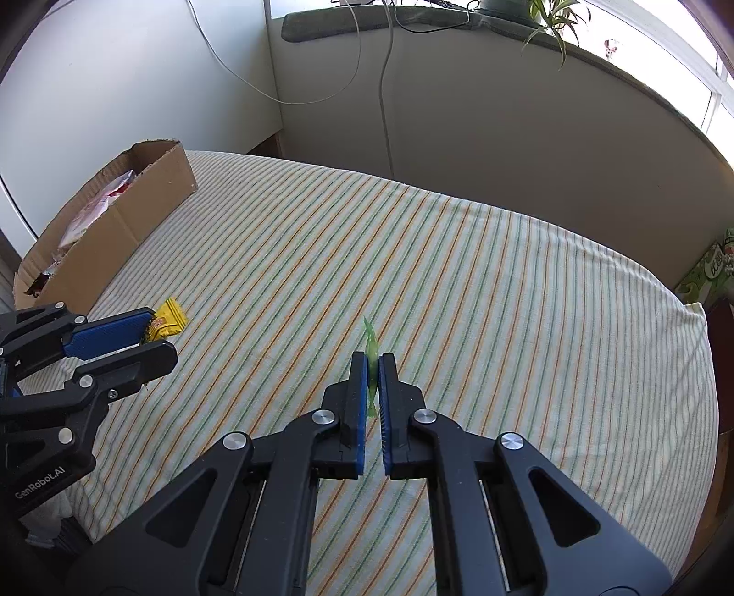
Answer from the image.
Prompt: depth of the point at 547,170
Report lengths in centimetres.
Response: 44.0 centimetres.

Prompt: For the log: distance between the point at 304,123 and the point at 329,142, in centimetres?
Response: 8.6 centimetres.

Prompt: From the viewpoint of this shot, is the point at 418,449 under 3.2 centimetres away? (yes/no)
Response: No.

